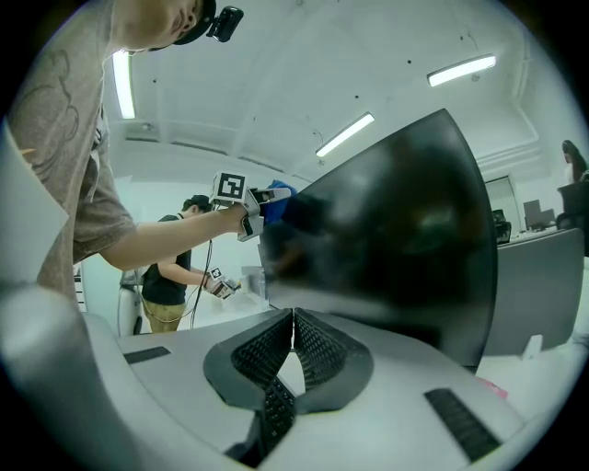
The spot at [377, 207] further away than the spot at [279, 218]? True or false?
false
Report the depth value at the spot at [386, 231].
Looking through the camera, the spot at [386, 231] is about 7.1 inches away.
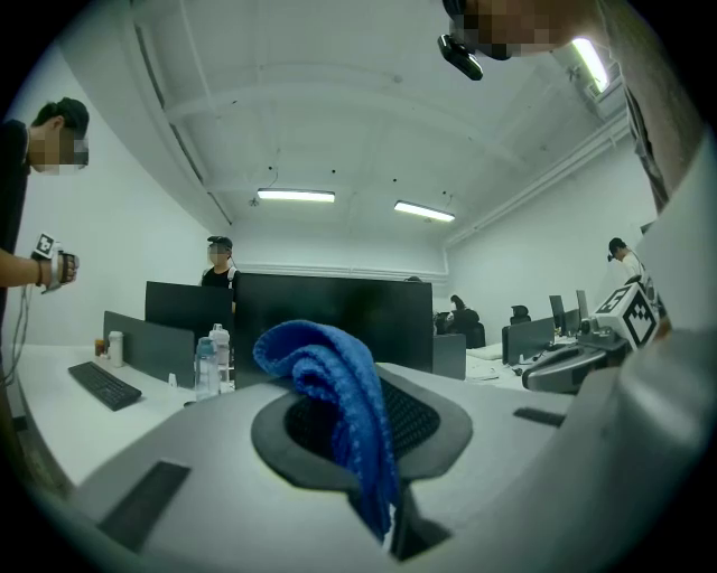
The spot at [453, 208] further away than the spot at [271, 193]? True or false?
true
Report the depth value at the spot at [371, 135].
Looking through the camera, the spot at [371, 135] is about 75.1 inches away.
